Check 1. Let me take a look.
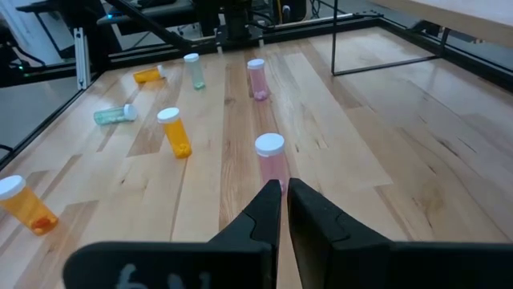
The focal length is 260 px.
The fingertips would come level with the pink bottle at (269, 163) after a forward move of 11.6 centimetres.
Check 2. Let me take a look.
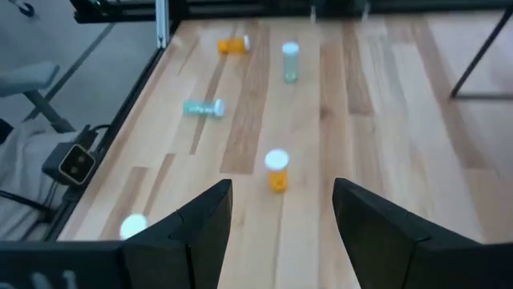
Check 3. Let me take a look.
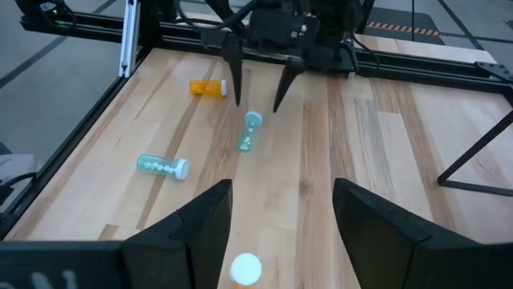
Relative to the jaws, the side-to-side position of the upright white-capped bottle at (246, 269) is 2.2 centimetres left.
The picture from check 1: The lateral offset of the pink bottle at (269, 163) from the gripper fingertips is 0.2 centimetres left.
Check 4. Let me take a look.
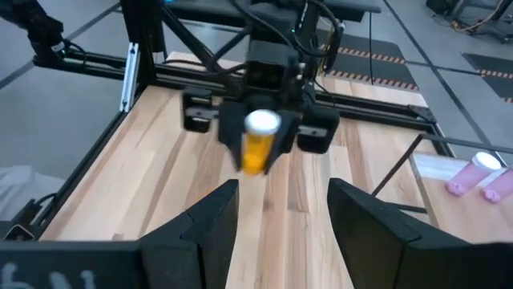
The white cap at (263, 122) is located 11.9 centimetres from the end effector's fingertips.
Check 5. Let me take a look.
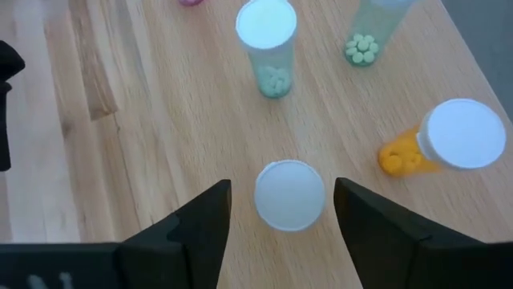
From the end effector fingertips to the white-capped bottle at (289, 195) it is 1.3 centimetres.
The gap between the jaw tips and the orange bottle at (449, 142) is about 6.4 centimetres.
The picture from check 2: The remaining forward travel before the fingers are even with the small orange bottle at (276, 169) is 15.7 centimetres.
